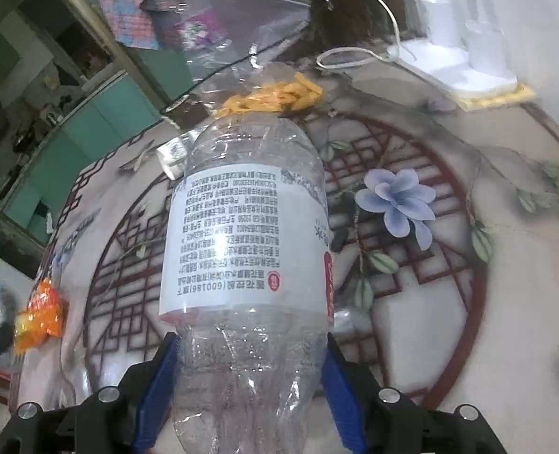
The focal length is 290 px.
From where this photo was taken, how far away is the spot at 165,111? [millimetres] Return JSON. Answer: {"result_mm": 535}
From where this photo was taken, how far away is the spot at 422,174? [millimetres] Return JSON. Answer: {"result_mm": 246}
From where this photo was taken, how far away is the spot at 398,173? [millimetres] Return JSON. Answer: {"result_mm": 257}
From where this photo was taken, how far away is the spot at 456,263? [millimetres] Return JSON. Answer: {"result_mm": 186}
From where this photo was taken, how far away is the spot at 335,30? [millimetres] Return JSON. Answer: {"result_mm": 680}
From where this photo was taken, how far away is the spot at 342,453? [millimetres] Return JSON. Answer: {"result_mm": 135}
